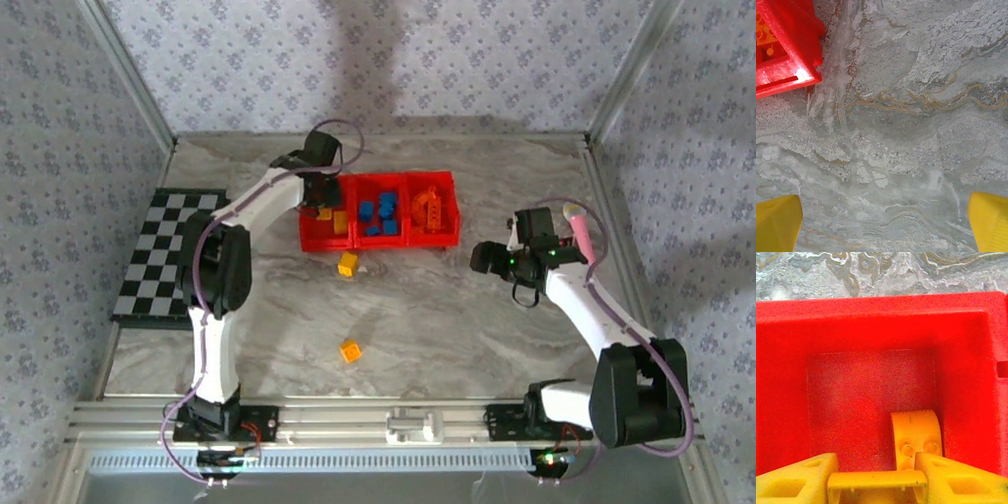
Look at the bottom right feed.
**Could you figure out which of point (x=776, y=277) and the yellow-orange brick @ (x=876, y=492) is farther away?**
point (x=776, y=277)

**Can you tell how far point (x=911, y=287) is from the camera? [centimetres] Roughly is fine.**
18 centimetres

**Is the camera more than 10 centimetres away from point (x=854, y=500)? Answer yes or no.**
no

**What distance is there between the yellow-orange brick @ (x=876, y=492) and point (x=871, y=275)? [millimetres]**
157 millimetres

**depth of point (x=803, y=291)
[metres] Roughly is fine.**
0.17 metres

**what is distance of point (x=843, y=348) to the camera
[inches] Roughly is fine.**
6 inches

